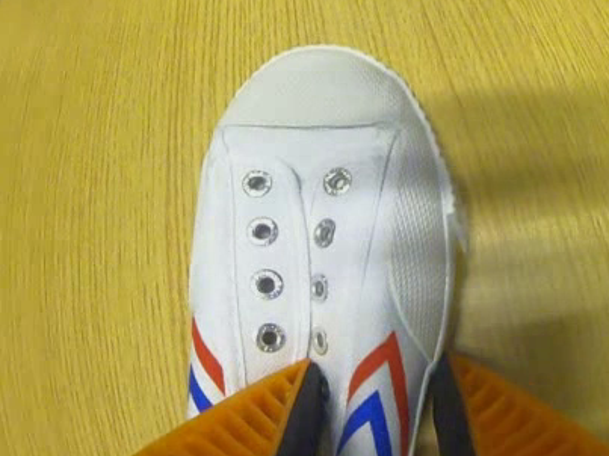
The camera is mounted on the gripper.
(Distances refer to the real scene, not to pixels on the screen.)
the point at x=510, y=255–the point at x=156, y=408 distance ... 16.4 centimeters
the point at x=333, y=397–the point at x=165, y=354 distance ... 9.9 centimeters
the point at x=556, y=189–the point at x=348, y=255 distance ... 9.4 centimeters
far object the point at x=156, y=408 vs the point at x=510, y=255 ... The point at x=156, y=408
